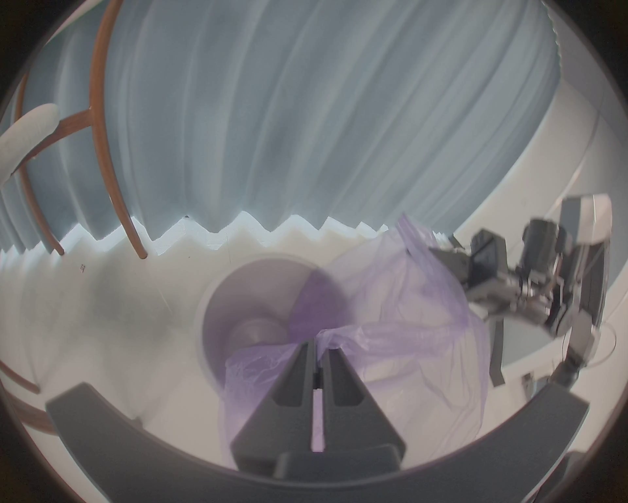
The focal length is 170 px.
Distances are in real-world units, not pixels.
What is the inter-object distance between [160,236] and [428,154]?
1.014 m

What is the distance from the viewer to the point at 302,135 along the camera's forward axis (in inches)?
13.87

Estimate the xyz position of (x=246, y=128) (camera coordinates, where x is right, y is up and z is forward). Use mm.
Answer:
(-155, 285, 319)

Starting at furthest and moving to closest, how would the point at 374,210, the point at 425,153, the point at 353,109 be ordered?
the point at 374,210, the point at 425,153, the point at 353,109

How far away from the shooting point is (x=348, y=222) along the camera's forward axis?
782mm

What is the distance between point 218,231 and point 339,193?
0.421 meters

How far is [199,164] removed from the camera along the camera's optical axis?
0.328 metres

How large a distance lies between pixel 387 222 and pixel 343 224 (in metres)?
0.251

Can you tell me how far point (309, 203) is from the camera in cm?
63.9

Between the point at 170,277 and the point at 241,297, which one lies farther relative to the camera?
the point at 170,277

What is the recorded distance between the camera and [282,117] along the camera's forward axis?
0.350 meters

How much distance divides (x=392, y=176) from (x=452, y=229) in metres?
1.409

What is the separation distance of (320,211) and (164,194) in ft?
1.692

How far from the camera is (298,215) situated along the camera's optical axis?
69.0 cm

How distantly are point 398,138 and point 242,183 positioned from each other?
0.547 meters

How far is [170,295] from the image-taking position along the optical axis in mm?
339

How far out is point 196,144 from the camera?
296 mm

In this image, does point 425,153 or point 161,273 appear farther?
point 425,153

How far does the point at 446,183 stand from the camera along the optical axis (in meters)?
0.758

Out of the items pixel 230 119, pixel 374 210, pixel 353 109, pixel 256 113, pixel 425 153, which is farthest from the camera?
pixel 374 210

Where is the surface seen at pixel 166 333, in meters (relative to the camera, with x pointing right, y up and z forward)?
(-0.335, -0.185, 0.285)

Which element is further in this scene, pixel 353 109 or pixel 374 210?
pixel 374 210

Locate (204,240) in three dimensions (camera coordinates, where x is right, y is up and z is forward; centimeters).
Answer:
(-34.5, 3.7, 47.8)
